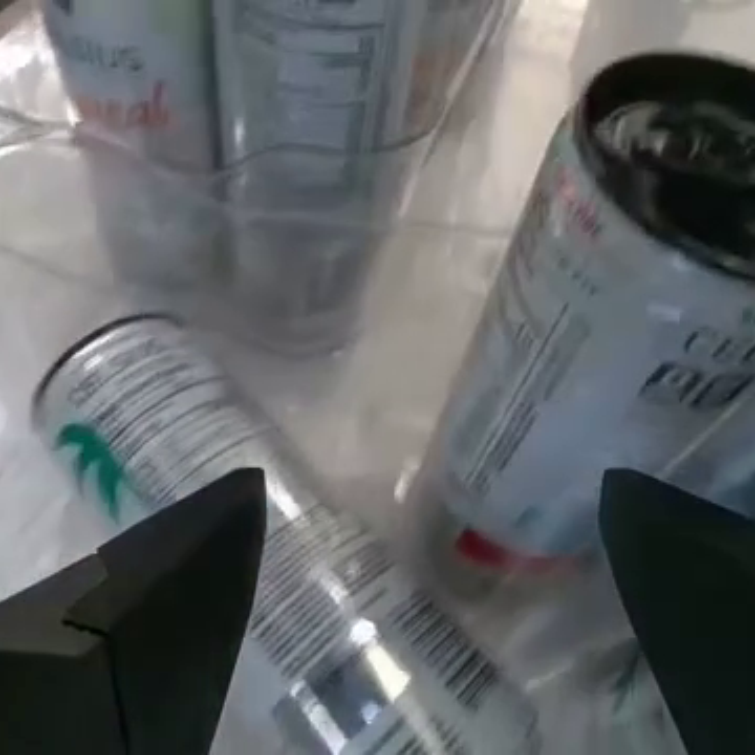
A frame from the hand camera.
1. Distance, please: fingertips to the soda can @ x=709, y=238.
0.057 meters.
